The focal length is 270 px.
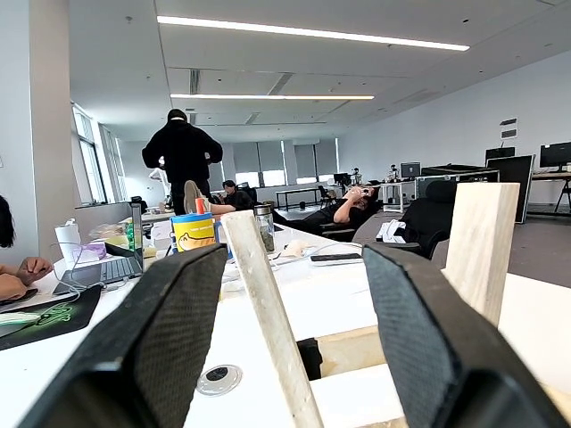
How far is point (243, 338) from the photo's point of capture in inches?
17.89

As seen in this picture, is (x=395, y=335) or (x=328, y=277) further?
(x=328, y=277)

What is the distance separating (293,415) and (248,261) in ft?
0.33

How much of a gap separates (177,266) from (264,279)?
3.56 inches

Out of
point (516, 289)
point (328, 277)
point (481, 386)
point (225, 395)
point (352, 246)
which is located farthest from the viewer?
point (352, 246)

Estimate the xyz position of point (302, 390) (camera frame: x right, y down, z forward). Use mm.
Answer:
(6, 96, 165)

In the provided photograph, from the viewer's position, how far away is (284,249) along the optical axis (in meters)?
1.04

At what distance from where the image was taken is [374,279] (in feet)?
0.29

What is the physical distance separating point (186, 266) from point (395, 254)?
2.33 inches

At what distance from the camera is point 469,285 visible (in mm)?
191

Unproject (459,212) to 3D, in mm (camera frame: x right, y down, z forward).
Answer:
(126, -16, 204)

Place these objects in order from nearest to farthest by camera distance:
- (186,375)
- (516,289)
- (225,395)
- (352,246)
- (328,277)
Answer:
(186,375)
(225,395)
(516,289)
(328,277)
(352,246)

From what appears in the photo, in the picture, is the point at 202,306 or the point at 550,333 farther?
the point at 550,333

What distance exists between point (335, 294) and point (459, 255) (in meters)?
0.41

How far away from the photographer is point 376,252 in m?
0.09

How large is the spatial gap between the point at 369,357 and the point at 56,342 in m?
0.61

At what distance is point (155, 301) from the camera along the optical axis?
61mm

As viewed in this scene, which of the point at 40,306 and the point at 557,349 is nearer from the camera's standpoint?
the point at 557,349

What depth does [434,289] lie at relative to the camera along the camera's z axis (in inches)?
2.50

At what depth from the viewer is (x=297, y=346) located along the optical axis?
0.558 feet

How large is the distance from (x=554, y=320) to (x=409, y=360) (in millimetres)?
509

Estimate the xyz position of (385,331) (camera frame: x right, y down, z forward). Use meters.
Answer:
(0.029, 0.030, 0.082)

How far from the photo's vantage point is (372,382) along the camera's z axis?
1.070 feet
